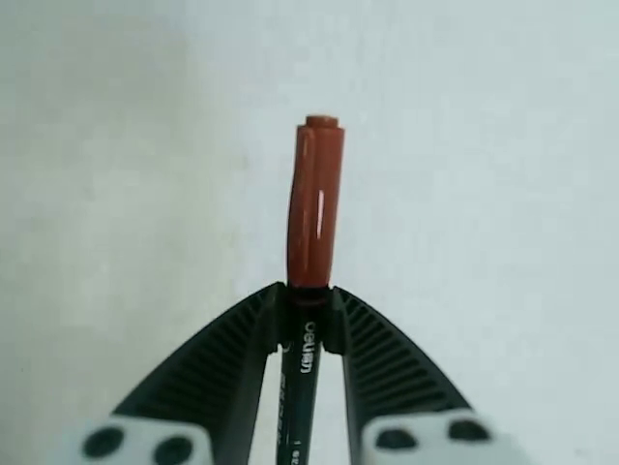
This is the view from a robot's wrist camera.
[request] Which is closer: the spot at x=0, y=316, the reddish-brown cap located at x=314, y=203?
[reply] The reddish-brown cap located at x=314, y=203.
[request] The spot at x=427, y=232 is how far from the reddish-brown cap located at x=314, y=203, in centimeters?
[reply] 14.7cm.
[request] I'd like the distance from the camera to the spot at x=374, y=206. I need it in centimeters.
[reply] 23.7cm.
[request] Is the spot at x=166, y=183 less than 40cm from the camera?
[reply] Yes.
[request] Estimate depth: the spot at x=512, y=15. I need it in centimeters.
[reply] 21.8cm.
